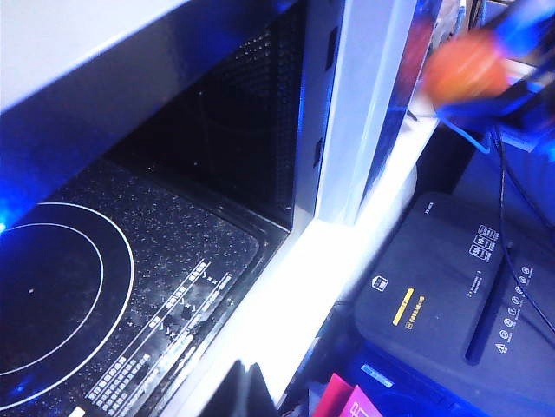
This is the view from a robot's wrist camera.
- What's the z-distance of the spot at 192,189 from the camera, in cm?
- 32.6 cm
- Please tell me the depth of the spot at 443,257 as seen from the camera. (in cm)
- 64.9 cm
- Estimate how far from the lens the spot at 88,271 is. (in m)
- 0.278 m
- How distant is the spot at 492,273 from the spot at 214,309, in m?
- 0.531 m
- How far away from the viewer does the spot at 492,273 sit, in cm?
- 63.5 cm
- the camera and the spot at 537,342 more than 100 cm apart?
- no
